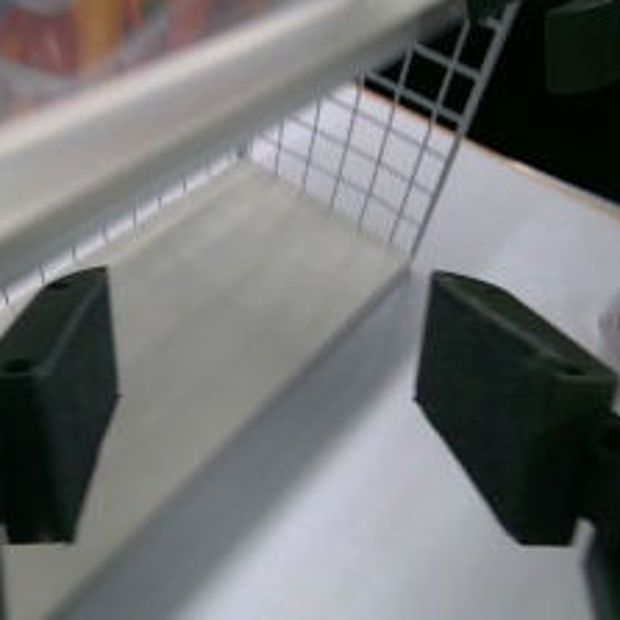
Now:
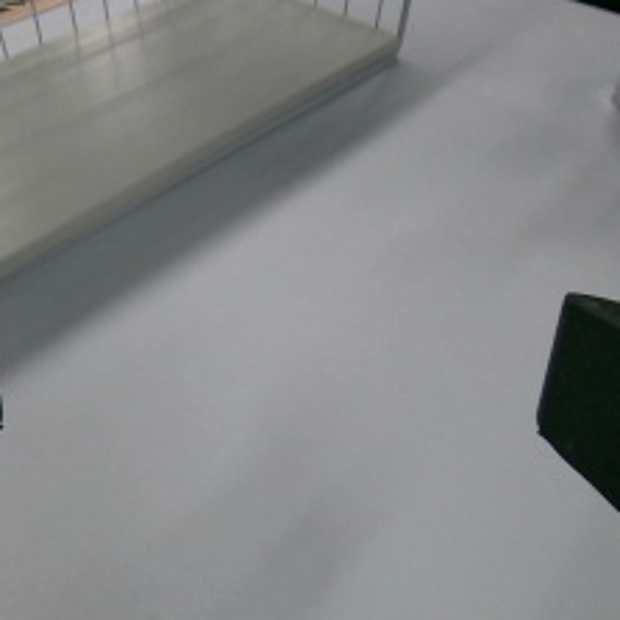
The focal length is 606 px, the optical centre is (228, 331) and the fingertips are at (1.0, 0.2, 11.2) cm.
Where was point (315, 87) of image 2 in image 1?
[344, 326]
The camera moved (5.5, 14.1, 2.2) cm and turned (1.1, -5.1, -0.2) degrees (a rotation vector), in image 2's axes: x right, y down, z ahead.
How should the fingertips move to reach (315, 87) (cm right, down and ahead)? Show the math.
Match in image 1: (344, 326)
Lens distortion: small
Without the rotation = (344, 326) rotated by (-1.1, 5.1, 0.2) degrees = (401, 338)
Parallax in y = 338 - 87 = 251 px
Pixels from centre = 338 - 331 = 7 px
Depth = (focal length * move down - pixels from centre * move ahead) / parallax = (606 * 14.1 - 7 * 2.2) / 251 = (8544.6 - 15.4) / 251 = 8529.2 / 251 = 34.0 cm
Right of the camera = (x - centre x) * depth / focal length = (315 - 228) * 34.0 / 606 = 4.9 cm
Down from the camera = (y - centre y) * depth / focal length = (87 - 331) * 34.0 / 606 = -13.7 cm
Offset = (right, down, depth) - fingertips = (4.9, -13.7, 34.0) - (1.0, 0.2, 11.2) = (3.9, -13.9, 22.8) cm
Would closing now pinch that exact spot? no
